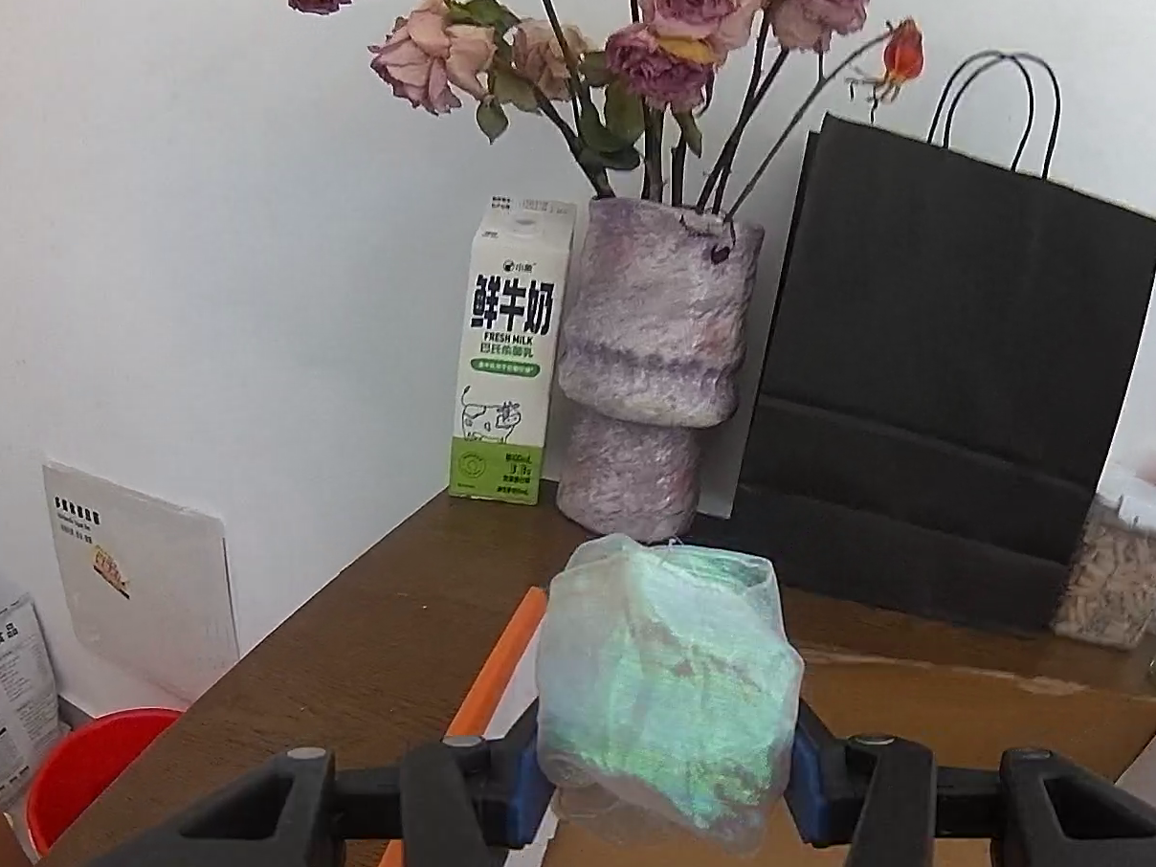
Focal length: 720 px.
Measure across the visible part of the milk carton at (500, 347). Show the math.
Physical size: about 7.0 cm
Endpoints: (462, 343), (555, 354)
Apparent size = sqrt((555 - 462)^2 + (354 - 343)^2) = 94 px
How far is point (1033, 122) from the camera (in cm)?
44.8
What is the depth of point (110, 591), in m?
0.82
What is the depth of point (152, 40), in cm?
51.6
